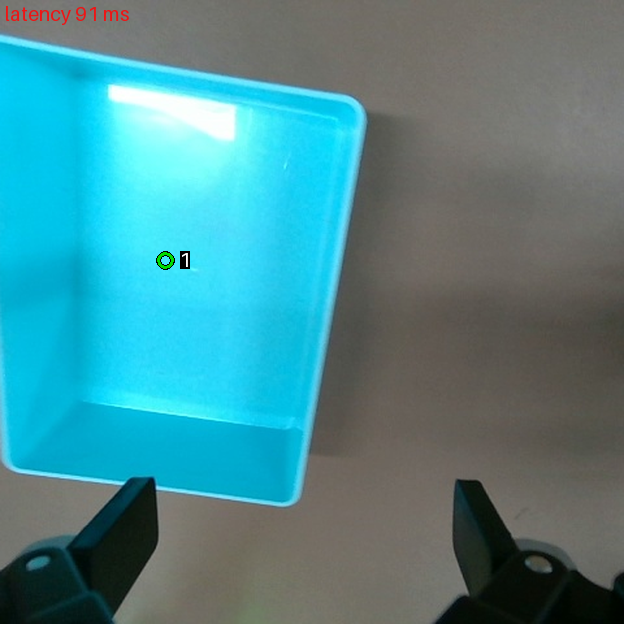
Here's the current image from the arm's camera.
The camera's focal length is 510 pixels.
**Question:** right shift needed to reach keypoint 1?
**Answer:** No.

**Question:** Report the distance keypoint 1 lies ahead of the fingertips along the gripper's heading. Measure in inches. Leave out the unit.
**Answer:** 11.6

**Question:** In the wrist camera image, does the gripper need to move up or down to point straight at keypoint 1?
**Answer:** up

